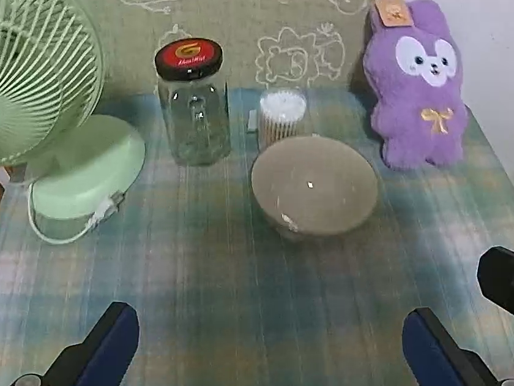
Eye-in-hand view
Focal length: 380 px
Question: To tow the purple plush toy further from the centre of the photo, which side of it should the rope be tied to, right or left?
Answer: right

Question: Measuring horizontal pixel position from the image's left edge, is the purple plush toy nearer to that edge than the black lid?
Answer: no

